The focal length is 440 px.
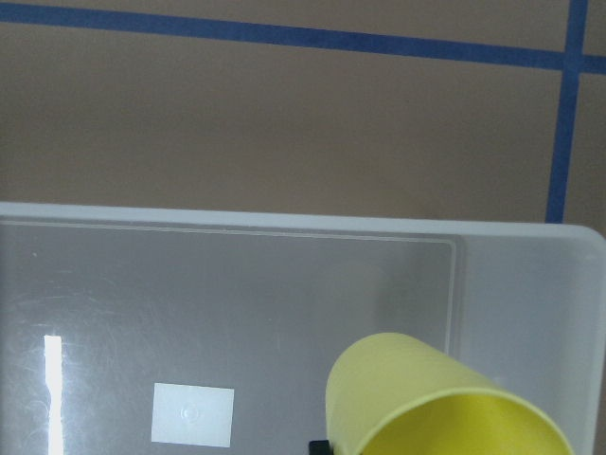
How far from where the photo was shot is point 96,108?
0.234 metres

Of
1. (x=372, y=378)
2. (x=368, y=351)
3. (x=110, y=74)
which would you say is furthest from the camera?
(x=110, y=74)

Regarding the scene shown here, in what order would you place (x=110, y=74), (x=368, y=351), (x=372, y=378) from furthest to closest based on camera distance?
(x=110, y=74) > (x=368, y=351) > (x=372, y=378)

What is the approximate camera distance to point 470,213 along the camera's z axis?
0.800ft

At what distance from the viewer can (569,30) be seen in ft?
0.776

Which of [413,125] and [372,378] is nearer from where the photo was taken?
[372,378]

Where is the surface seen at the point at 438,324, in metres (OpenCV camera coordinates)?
(0.076, 0.053, 0.248)

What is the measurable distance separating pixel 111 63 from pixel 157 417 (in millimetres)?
196

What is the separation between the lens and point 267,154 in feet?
0.782

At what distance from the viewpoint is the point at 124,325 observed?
244 mm

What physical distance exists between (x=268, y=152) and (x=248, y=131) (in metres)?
0.015

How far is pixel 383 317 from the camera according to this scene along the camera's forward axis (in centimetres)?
24.7

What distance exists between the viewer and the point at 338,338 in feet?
0.811

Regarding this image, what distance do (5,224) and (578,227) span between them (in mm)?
315

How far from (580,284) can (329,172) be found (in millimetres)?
156

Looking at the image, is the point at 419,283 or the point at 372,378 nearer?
the point at 372,378

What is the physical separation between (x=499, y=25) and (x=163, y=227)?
0.692 feet

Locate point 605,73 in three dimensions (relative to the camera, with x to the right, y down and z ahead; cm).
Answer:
(16.5, -8.6, 23.9)

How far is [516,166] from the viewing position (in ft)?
0.795

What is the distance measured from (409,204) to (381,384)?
4.28 inches

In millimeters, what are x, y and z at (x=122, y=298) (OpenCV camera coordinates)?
(-99, 37, 242)

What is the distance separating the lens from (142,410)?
248 millimetres

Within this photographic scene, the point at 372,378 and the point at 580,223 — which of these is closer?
the point at 372,378
